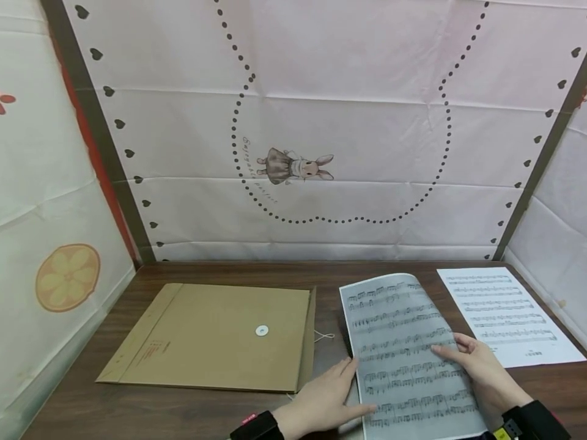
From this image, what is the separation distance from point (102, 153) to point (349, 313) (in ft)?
2.00

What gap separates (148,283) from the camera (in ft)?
2.52

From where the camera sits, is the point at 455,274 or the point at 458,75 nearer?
the point at 458,75

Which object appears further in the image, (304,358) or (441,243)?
(441,243)

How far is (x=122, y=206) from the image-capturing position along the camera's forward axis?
2.456ft

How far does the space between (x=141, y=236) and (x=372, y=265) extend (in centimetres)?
59.3

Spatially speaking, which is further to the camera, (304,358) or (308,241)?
(308,241)

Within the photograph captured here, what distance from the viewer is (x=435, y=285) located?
2.319 ft

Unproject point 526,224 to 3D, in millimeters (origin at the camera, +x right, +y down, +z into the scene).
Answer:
(613, 13, 699)

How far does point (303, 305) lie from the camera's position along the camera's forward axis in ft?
2.22

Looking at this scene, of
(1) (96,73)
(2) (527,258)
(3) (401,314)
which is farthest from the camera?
(2) (527,258)

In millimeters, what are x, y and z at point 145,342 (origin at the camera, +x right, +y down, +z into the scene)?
(-278, 262, 628)

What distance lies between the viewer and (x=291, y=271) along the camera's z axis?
2.564ft

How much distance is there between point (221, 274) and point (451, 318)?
1.842ft

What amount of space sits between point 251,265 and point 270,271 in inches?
2.26

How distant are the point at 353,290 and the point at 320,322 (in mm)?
127

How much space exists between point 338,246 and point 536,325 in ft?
1.67

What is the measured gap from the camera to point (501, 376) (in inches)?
15.46

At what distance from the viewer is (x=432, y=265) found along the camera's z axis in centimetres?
77.4

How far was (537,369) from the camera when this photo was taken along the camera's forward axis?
1.646 ft

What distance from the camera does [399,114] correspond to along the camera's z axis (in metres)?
0.61

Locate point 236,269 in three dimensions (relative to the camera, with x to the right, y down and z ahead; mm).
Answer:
(-140, 140, 798)

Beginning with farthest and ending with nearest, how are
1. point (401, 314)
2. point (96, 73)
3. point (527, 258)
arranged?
point (527, 258), point (96, 73), point (401, 314)
